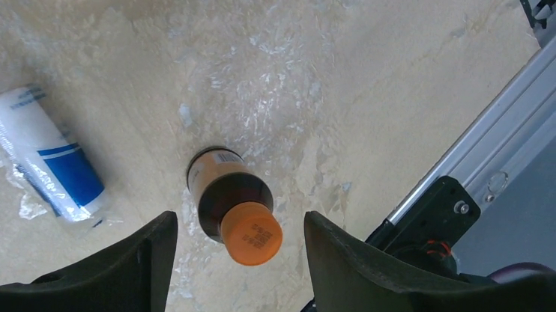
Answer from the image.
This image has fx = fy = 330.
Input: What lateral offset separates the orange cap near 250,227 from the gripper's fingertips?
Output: 0.005 m to the right.
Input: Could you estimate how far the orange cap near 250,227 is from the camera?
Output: 0.155 m.
